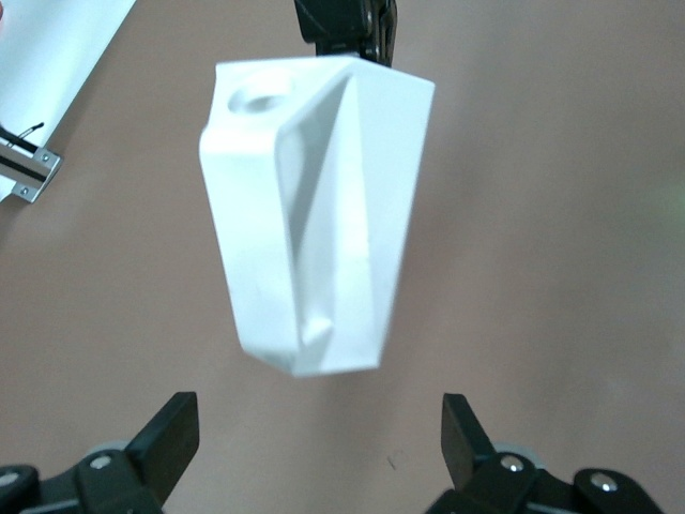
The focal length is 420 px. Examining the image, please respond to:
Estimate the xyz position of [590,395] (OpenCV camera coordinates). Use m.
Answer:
(0.326, 0.179, 0.549)

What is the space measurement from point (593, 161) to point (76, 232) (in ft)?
2.490

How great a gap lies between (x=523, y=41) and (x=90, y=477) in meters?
0.705

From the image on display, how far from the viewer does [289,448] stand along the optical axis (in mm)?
567

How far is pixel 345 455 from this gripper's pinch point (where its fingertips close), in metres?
0.449

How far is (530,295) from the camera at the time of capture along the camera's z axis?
0.578 meters

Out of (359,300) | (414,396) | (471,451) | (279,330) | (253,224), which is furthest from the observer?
(414,396)

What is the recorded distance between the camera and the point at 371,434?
56.8 centimetres

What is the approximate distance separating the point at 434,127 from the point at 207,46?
0.380 m

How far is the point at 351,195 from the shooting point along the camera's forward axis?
22.6cm

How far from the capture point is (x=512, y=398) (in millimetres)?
568

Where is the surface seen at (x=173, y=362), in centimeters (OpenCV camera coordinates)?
(-24.4, 14.3, 58.7)

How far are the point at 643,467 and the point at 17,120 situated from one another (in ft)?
3.394

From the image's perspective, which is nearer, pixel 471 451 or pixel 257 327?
pixel 471 451

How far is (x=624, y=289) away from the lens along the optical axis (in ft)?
1.833

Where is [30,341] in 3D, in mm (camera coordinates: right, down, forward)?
(-456, 115, 594)

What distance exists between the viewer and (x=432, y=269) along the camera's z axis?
1.937 ft

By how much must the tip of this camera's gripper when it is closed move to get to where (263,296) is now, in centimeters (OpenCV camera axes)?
(-3.1, -4.5, 4.7)

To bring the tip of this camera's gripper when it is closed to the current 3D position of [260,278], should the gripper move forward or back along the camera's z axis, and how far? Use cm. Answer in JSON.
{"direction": "forward", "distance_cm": 4.2}

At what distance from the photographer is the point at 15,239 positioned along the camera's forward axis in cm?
61.5

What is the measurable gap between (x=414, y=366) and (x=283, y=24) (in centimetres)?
56.4

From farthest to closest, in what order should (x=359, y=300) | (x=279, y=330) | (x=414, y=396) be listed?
1. (x=414, y=396)
2. (x=359, y=300)
3. (x=279, y=330)

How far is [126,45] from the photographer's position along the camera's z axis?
25.73 inches

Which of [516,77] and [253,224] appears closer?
[253,224]

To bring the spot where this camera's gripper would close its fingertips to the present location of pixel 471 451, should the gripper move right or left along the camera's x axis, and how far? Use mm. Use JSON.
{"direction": "right", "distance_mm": 46}

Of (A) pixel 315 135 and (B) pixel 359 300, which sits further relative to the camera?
(B) pixel 359 300

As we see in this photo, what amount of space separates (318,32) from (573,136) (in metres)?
0.454
